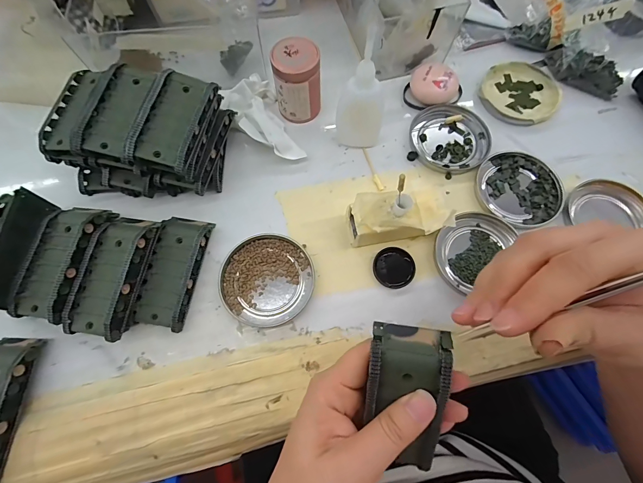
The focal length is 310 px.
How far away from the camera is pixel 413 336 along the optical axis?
176mm

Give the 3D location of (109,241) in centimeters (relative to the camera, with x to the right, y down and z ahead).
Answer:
(-17.6, 0.0, 26.0)

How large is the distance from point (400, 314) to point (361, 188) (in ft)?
0.402

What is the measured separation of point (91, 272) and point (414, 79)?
354mm

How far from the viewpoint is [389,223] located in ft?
0.839

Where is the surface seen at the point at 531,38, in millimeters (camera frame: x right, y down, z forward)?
(239, -231, 356)

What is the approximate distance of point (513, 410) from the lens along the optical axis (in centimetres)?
43.5

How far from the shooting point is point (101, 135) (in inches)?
9.98

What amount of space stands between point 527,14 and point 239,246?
1.339ft

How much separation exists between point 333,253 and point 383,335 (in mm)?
117

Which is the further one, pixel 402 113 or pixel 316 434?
pixel 402 113

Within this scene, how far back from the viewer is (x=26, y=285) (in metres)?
0.250

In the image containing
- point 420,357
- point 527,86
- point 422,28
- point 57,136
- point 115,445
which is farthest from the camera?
point 527,86

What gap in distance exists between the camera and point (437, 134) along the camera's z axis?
328 millimetres

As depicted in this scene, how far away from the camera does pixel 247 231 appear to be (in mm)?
292

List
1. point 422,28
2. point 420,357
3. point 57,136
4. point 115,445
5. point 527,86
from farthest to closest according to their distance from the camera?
point 527,86
point 422,28
point 57,136
point 115,445
point 420,357

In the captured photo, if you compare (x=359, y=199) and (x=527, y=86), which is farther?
(x=527, y=86)

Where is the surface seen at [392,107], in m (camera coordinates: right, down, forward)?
(0.078, -0.146, 0.341)

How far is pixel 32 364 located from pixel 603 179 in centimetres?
52.5

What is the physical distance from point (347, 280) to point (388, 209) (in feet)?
0.232

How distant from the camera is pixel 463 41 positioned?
1.196 feet

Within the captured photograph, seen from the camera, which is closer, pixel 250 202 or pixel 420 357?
pixel 420 357

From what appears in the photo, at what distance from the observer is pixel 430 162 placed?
12.32 inches
